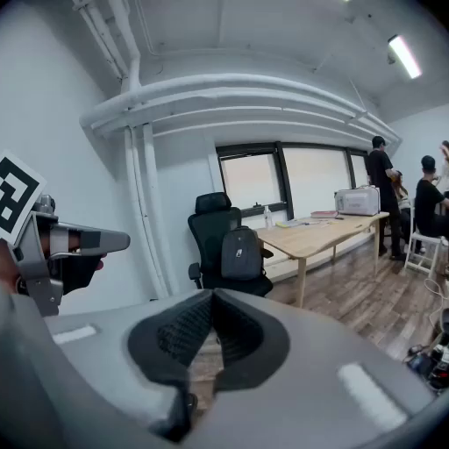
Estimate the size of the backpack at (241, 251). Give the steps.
Real size ≈ 45.0 cm
Edge pixels: (241, 226), (241, 280)
Size in pixels = 280 - 226 = 54 px
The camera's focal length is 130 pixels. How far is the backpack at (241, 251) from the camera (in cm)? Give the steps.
Distance from the camera = focal length · real size / size in pixels = 130 · 45.0 / 54 = 108.3 cm
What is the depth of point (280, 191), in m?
1.742
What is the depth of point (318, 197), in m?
1.801
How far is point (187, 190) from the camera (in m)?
1.330
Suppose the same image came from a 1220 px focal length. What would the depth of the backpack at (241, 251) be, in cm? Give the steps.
Distance from the camera = focal length · real size / size in pixels = 1220 · 45.0 / 54 = 1016.7 cm
